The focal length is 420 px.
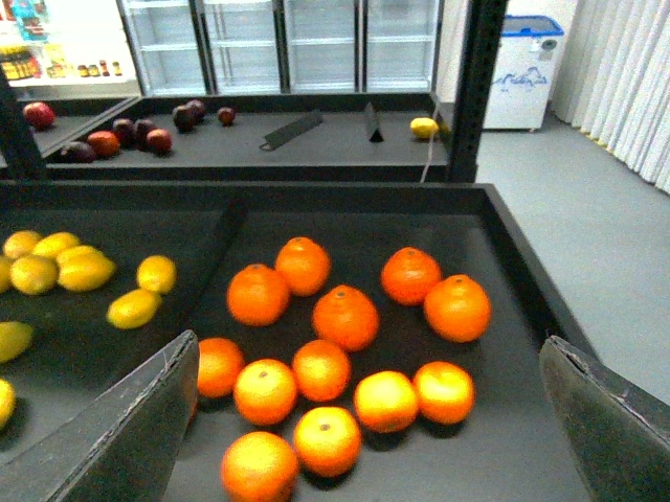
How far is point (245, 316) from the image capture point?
2.096ft

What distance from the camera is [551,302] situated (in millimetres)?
621

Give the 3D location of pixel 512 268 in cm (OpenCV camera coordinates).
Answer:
(32.2, 2.2, 75.6)

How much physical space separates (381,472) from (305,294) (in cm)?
32.0

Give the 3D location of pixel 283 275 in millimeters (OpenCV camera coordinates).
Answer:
(-87, 32, 698)

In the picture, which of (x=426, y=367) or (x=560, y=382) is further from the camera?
(x=426, y=367)

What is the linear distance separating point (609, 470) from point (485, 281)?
71.1 centimetres

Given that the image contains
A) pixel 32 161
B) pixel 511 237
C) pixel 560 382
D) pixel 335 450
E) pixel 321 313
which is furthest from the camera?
pixel 32 161

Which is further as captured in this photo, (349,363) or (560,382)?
(349,363)

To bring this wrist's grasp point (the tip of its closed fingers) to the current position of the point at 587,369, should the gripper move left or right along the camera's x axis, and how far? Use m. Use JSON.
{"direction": "right", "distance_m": 0.044}

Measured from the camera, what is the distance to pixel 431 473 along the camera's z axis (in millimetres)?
461

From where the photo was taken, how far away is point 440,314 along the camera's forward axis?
1.973 ft

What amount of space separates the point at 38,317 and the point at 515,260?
839 millimetres

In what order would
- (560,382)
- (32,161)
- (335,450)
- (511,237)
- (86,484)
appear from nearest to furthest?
(86,484), (560,382), (335,450), (511,237), (32,161)

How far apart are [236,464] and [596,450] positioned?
1.304 feet

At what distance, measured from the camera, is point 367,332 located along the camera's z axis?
0.58m

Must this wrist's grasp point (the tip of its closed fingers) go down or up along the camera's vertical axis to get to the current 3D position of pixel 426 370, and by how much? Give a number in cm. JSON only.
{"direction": "down", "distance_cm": 12.2}

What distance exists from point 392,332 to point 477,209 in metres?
0.46

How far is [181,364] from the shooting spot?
0.288 feet

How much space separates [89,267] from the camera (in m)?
0.74

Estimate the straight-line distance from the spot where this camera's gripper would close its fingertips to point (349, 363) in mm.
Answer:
518

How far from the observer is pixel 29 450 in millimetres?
63

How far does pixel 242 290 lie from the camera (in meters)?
0.64

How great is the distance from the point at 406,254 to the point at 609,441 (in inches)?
24.37

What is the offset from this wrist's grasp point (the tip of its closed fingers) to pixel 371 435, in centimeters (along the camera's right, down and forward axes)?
(3.5, 19.3, 39.9)

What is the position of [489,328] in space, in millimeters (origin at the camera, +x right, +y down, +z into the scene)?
(241, 114, 652)

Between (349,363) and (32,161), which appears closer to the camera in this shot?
(349,363)
